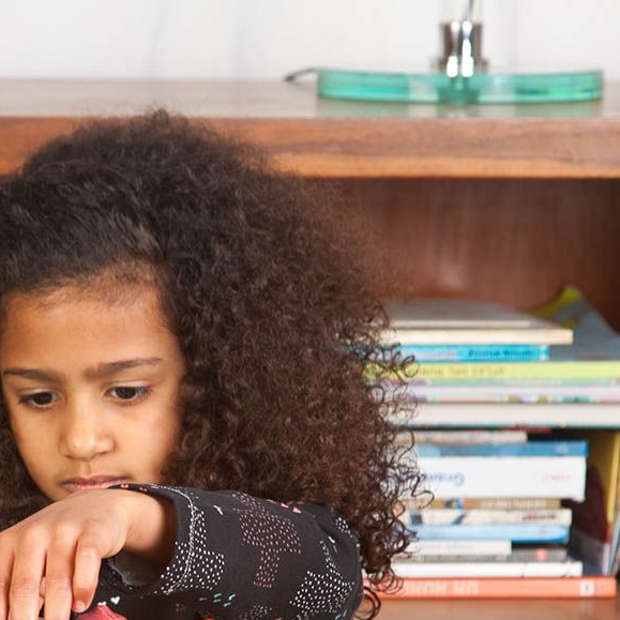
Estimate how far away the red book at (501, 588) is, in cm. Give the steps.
Edge pixels: (388, 592), (617, 592)
Real span ≈ 19.8 cm
Span in pixels = 617 − 388 = 229 px
Focal length ≈ 3890 px
Distance = focal length × real span ÷ span in pixels = 3890 × 19.8 ÷ 229 = 336.3 cm
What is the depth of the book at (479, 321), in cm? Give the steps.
Edge pixels: (386, 331), (572, 331)
Real span ≈ 15.8 cm
Span in pixels = 572 − 386 = 186 px
Distance = focal length × real span ÷ span in pixels = 3890 × 15.8 ÷ 186 = 330.4 cm
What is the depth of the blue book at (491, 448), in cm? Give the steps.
Edge pixels: (415, 448), (587, 448)
Real span ≈ 14.9 cm
Span in pixels = 587 − 415 = 172 px
Distance = focal length × real span ÷ span in pixels = 3890 × 14.9 ÷ 172 = 337.0 cm
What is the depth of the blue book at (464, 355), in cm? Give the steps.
Edge pixels: (400, 353), (550, 353)
Real span ≈ 12.7 cm
Span in pixels = 550 − 400 = 150 px
Distance = focal length × real span ÷ span in pixels = 3890 × 12.7 ÷ 150 = 329.4 cm
